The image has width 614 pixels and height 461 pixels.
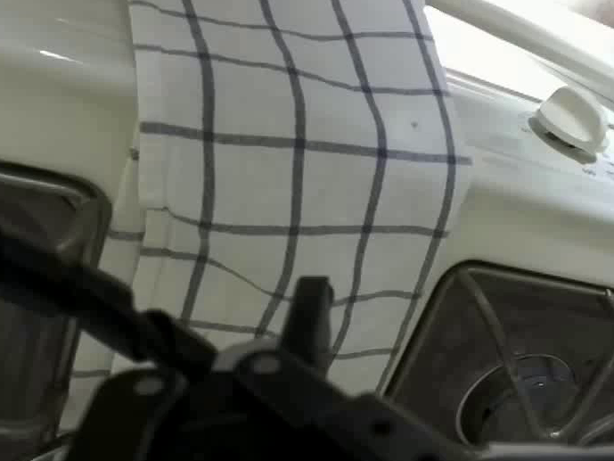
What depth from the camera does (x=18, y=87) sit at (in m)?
0.263

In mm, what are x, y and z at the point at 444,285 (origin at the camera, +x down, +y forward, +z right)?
(29, 339, 73)

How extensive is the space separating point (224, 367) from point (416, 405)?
28.8 centimetres

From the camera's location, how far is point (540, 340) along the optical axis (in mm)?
371

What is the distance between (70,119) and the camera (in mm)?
270

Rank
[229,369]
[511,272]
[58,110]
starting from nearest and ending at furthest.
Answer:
[229,369], [58,110], [511,272]

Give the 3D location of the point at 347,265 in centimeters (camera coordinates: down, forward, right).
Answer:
(1.6, 29.8, 1.9)

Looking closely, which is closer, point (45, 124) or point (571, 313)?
point (45, 124)

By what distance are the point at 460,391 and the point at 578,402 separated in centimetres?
8.2

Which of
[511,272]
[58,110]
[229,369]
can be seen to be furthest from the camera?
[511,272]

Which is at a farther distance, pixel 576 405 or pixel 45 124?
pixel 576 405

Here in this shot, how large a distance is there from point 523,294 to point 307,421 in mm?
286

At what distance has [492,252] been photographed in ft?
1.104

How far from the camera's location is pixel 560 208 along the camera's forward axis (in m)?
0.332

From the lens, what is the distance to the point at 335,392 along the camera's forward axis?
4.05 inches

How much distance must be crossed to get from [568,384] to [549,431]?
0.035 meters

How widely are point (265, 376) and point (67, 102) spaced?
19.2cm

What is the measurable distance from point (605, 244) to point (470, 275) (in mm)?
81

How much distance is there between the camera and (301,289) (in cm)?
14.7

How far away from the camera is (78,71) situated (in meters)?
0.265

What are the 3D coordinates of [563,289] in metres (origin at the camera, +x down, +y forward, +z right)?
(0.033, 0.356, 0.145)

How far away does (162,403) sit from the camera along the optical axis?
0.346 feet
